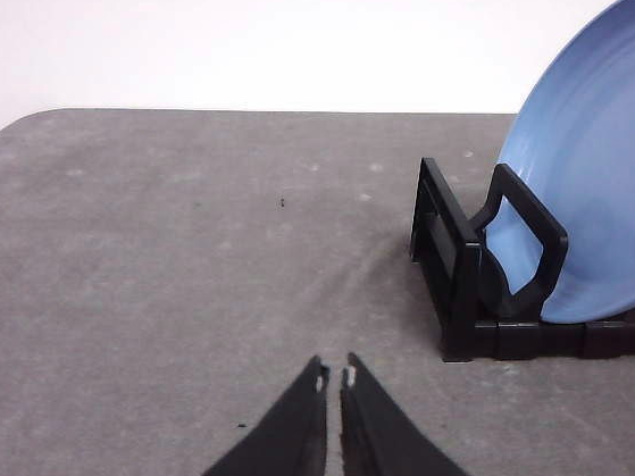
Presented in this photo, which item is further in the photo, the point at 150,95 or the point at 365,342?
the point at 150,95

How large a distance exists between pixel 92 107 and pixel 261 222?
0.417 meters

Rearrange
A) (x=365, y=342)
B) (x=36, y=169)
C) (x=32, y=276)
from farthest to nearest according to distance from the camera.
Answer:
(x=36, y=169)
(x=32, y=276)
(x=365, y=342)

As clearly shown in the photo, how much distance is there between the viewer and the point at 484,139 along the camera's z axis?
62.5 cm

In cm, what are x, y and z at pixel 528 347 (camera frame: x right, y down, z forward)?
(12.1, 6.3, 29.3)

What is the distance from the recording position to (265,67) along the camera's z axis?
2.272ft

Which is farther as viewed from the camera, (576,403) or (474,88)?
(474,88)

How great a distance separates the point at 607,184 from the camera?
0.310 meters

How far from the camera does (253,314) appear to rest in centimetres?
33.3

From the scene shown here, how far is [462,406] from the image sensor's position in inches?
10.49

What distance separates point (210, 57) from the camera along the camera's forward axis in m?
0.688

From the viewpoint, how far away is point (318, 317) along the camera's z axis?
0.330 meters

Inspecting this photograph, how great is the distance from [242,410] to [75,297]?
6.14 inches

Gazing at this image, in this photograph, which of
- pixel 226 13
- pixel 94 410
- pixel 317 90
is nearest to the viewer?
pixel 94 410

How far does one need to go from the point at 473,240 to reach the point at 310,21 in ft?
1.632

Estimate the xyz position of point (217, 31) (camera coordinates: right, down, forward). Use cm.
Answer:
(-12.7, -26.4, 67.2)

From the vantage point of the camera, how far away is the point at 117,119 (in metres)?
0.683

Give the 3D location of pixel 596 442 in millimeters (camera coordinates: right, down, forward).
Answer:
(136, 100, 247)

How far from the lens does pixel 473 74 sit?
69.4 cm

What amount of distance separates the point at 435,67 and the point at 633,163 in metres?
0.437

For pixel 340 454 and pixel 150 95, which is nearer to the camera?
pixel 340 454

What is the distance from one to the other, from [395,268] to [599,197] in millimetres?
141

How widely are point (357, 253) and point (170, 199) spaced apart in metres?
0.190
